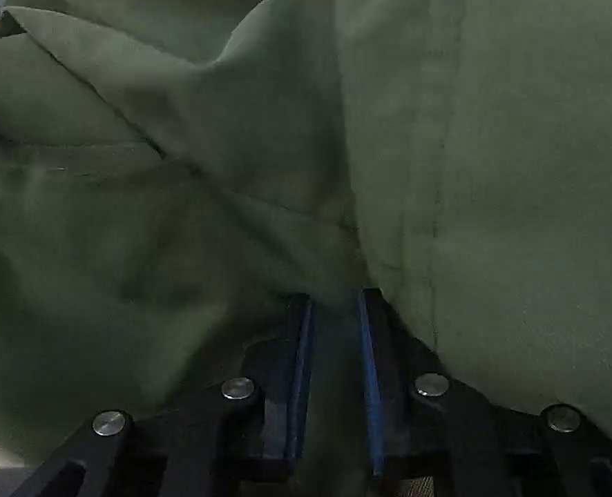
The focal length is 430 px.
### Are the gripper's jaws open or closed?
Open

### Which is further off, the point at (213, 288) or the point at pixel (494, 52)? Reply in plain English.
Of the point at (213, 288) and the point at pixel (494, 52), the one farther from the camera is the point at (213, 288).

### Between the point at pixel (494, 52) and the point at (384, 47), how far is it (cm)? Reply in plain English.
A straight line from the point at (384, 47) to the point at pixel (494, 52) would be 3.0cm long.

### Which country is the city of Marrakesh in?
Marrakesh is in Morocco.

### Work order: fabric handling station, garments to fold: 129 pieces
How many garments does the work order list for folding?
The work order lists 129 pieces for folding.

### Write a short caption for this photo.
A black gripper with blue-lined jaws reaches toward rumpled green fabric.

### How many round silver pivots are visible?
Four

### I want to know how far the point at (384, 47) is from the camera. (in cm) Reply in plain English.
The distance between the lens and the point at (384, 47) is 9.8cm.

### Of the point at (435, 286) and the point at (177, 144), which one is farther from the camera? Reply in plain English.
Checking the point at (177, 144) against the point at (435, 286), the farther from the camera turns out to be the point at (177, 144).

